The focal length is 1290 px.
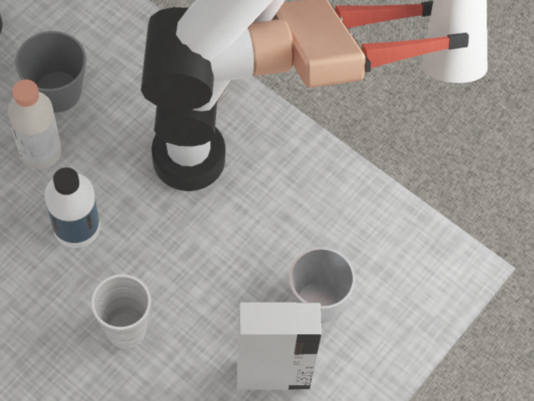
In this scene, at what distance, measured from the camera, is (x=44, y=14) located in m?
1.765

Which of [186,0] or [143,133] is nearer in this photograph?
[143,133]

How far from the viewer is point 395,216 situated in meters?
1.649

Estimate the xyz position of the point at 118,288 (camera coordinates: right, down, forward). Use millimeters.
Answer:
(-174, 104, 1521)

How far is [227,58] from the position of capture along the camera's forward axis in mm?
1289

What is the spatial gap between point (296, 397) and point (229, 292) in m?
0.155

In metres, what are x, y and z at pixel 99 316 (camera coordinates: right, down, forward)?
(-0.195, 0.135, 1.508)

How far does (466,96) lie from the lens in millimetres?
2775

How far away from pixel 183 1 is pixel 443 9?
62.28 inches

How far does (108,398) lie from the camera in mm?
1530

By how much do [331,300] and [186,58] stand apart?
446mm

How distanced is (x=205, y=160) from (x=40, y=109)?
0.218 meters

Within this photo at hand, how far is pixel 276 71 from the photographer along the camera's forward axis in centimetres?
131.8

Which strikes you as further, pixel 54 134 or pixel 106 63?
pixel 106 63

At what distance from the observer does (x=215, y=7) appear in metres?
1.256

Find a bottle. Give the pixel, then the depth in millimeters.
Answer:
(72, 208), 1526 millimeters

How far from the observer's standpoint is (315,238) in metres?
1.631
